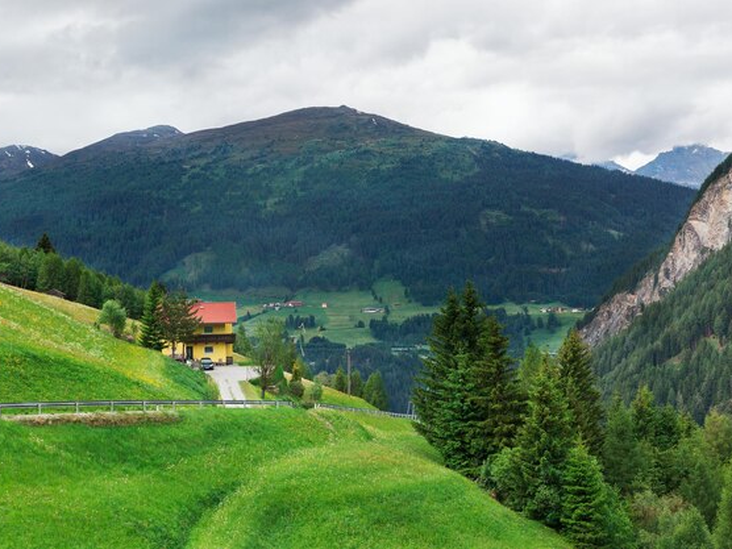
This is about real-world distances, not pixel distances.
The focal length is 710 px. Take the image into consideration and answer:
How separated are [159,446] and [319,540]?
11964mm

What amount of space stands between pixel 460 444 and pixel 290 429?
14.8 meters

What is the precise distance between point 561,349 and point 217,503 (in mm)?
42417

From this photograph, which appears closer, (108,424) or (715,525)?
(108,424)

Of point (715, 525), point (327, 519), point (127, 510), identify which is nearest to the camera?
point (127, 510)

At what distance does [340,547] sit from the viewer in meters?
39.0

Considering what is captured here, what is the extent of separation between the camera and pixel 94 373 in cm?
5842

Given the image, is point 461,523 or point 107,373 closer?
point 461,523

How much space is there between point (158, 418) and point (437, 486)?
63.9 feet

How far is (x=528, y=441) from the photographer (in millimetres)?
53314

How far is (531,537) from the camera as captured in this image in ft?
155

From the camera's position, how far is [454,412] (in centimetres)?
6141

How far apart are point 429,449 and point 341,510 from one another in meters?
26.4

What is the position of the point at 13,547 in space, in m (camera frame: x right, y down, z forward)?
(-13.99, 10.83, 28.42)

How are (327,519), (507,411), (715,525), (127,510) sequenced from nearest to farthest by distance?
(127,510), (327,519), (507,411), (715,525)

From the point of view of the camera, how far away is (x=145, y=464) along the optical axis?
136ft

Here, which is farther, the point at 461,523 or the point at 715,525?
the point at 715,525

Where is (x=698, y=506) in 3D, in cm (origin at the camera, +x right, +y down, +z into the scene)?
(3648, 2543, 7791)

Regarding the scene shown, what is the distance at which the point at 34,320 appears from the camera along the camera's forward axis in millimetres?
73446

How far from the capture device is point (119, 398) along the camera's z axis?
55.6 m

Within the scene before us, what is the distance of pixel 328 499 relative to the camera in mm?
43173

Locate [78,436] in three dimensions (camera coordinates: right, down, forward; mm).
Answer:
(-16377, 9227, 40718)

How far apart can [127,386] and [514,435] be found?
32.5 metres
